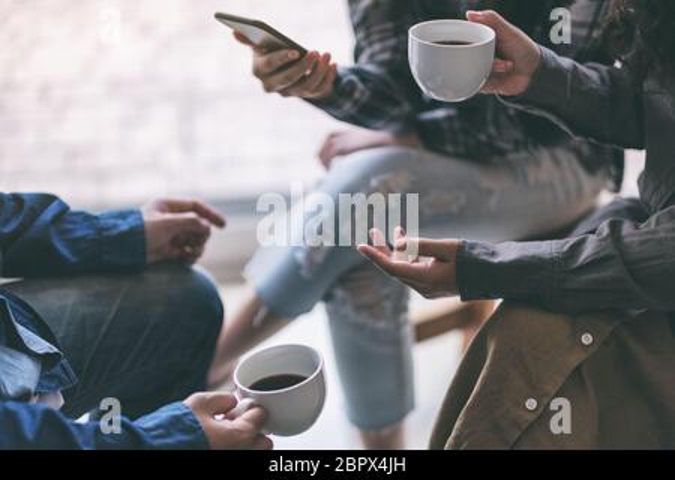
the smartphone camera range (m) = 1.45
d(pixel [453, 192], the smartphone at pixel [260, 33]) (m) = 0.38
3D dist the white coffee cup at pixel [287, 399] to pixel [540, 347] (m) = 0.27
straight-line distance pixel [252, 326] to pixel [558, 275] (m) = 0.59
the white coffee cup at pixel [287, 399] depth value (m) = 1.32
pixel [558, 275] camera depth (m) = 1.34
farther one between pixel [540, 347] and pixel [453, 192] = pixel [453, 192]
